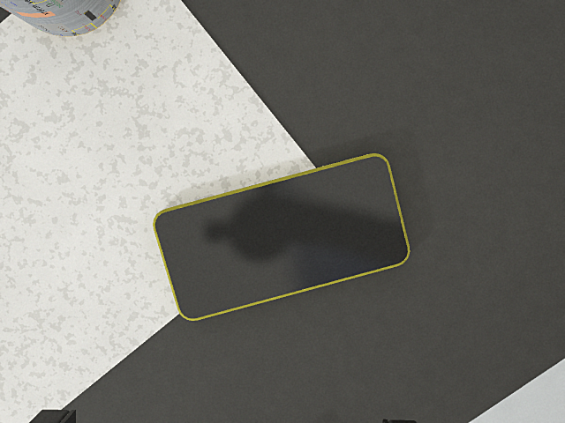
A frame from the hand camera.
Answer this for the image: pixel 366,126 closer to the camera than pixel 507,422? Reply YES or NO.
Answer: YES
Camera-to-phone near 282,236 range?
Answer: 27.7 centimetres
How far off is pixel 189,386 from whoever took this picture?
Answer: 29.5 centimetres
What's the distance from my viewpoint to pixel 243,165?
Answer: 28.1 centimetres
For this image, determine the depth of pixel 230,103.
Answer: 27.7 centimetres
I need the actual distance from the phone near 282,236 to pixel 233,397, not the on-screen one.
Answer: 11.8 centimetres
